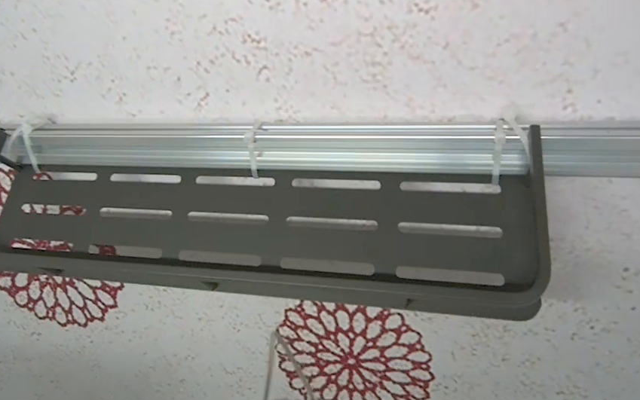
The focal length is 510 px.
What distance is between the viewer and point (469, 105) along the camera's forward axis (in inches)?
15.89

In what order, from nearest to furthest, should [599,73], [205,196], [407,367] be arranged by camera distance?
[599,73] < [205,196] < [407,367]

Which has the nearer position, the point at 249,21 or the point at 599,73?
the point at 599,73

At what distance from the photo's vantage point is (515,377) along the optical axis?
521 mm

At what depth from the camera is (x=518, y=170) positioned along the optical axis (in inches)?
15.11

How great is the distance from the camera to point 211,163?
0.44 metres

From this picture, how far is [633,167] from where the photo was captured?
0.37m

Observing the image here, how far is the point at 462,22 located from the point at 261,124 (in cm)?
18.3

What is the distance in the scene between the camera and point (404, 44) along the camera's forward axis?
39.1 centimetres

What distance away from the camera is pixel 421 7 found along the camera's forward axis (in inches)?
14.78

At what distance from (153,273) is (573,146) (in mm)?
336

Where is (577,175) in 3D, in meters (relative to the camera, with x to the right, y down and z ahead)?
(0.195, -0.019, 0.393)

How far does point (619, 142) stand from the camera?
14.46 inches

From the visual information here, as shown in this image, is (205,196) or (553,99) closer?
(553,99)

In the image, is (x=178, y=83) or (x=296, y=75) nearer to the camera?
(x=296, y=75)

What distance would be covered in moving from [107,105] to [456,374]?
0.43 meters

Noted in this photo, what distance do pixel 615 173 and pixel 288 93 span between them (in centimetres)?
25.8

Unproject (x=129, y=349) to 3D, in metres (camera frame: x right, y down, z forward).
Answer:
(-0.238, 0.170, 0.638)

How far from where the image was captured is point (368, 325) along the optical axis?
0.54 m

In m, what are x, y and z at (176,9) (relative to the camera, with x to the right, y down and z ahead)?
(-0.124, -0.154, 0.418)

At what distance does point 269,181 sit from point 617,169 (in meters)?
0.27

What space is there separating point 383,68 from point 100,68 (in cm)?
26.6

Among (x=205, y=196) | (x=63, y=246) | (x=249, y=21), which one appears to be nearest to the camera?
(x=249, y=21)
